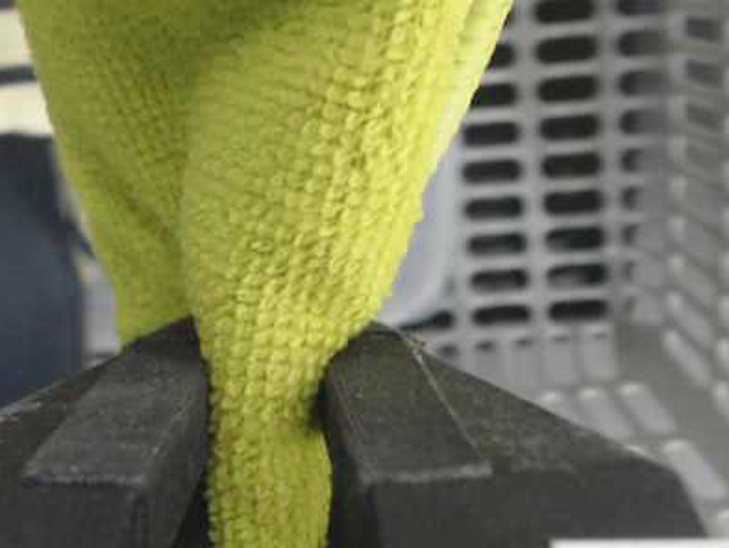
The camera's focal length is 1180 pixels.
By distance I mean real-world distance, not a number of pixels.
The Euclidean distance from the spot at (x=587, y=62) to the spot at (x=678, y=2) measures 3.9 centimeters.
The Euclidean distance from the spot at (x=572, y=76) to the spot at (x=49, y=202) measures 18.9 centimeters.
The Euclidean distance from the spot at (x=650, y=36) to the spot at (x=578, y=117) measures 3.8 centimeters.
